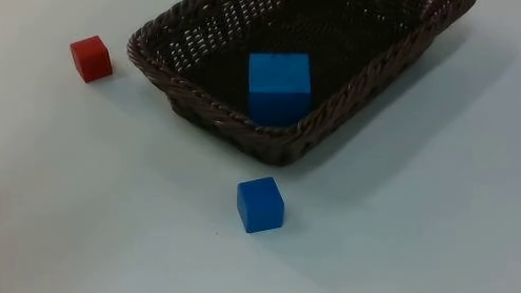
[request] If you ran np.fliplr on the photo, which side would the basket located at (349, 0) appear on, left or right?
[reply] Left.
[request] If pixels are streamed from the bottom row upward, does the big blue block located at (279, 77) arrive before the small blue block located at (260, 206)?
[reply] No.
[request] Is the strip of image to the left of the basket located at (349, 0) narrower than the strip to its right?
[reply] No.
